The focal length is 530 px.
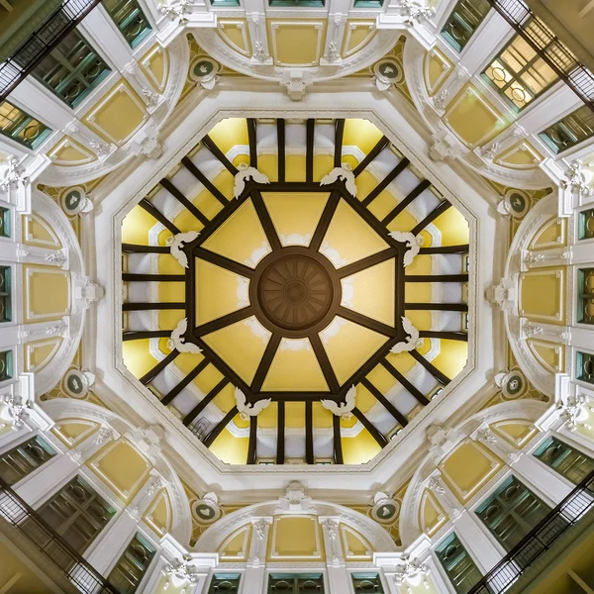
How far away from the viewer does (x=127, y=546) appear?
13.4 metres

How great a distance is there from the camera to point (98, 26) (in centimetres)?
1123

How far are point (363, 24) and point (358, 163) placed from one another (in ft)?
18.9

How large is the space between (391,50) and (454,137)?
280 cm

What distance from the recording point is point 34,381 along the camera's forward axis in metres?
13.5

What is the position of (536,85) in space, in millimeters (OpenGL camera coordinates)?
(5254, 4645, -11703)

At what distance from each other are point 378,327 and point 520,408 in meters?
6.09

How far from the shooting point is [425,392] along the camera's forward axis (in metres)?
18.6

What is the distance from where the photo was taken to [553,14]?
964cm

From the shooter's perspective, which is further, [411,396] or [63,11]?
[411,396]

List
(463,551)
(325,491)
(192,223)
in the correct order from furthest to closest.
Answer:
(192,223) → (325,491) → (463,551)

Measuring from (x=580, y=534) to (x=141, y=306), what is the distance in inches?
543

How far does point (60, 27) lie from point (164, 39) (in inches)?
116

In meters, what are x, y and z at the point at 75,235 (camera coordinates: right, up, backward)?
(-6.17, 1.72, -14.84)

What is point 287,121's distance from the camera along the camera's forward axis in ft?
54.5

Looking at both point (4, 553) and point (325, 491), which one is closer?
point (4, 553)

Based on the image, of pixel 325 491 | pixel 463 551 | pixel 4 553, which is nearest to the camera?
pixel 4 553

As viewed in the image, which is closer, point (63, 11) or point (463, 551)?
point (63, 11)

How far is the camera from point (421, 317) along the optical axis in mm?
19234

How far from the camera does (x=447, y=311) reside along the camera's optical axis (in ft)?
59.6

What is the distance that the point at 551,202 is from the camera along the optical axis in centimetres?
1391

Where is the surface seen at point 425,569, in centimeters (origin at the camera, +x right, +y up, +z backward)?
(329, -699, -1366)

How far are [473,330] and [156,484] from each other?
10361 mm
